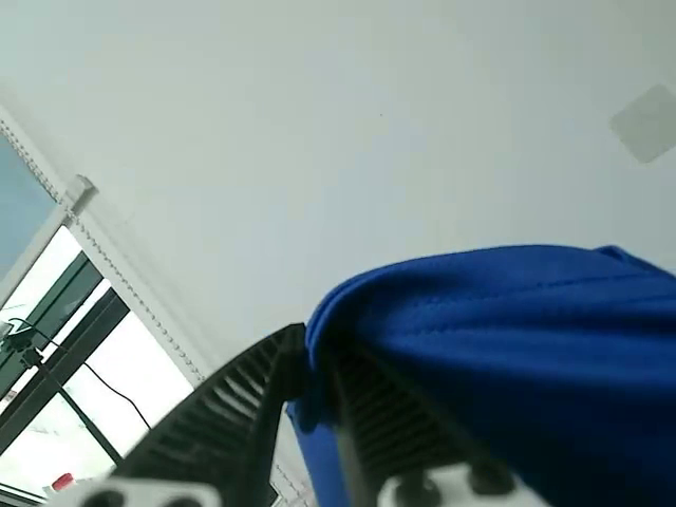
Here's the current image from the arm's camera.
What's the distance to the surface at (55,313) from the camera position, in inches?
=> 36.1
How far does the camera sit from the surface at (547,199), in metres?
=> 0.466
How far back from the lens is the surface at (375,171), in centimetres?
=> 52.3
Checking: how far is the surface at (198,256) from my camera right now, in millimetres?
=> 609
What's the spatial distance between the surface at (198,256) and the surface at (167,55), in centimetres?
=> 25.6
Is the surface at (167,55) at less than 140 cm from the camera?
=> yes
